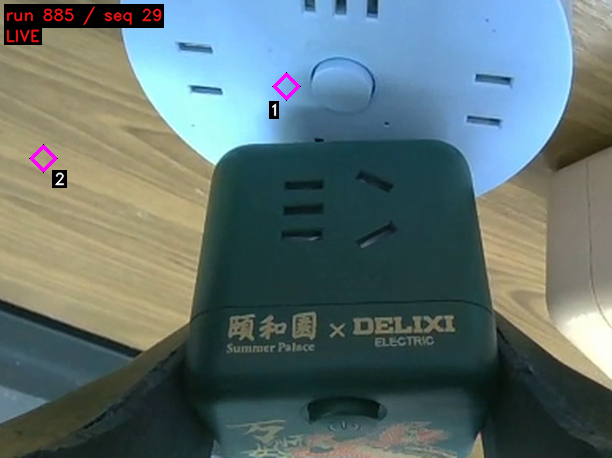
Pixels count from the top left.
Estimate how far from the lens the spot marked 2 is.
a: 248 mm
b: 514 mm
a
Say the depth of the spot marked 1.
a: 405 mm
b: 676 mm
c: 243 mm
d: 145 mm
d
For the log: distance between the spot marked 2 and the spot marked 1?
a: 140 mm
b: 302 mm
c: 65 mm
a
